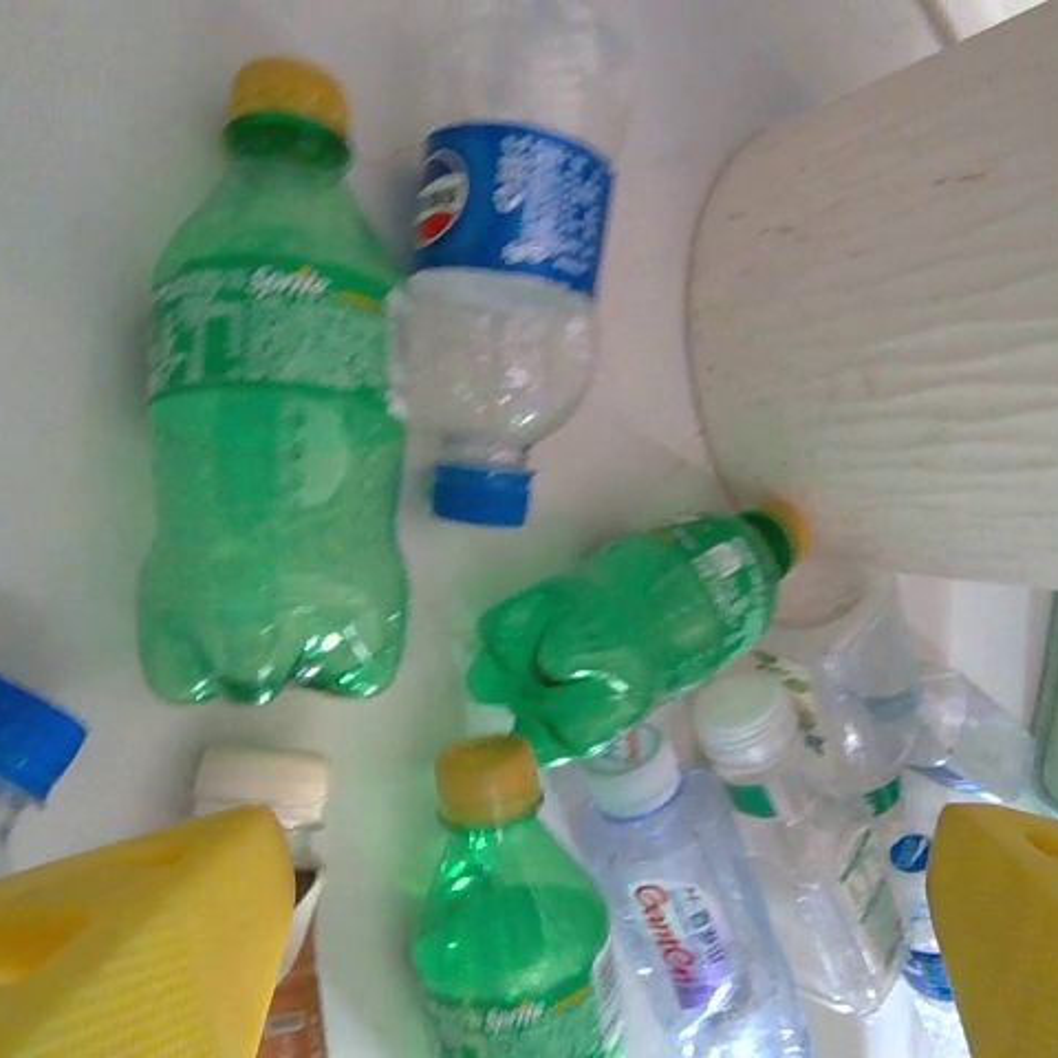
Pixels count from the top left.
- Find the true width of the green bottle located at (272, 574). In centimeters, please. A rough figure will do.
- roughly 5 centimeters
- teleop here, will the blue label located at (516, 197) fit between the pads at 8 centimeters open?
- yes
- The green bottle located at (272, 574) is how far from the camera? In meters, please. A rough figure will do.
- 0.19 meters.
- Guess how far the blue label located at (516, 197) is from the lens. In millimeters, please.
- 239 millimeters, roughly.
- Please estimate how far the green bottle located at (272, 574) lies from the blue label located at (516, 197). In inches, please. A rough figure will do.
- 5 inches or so.
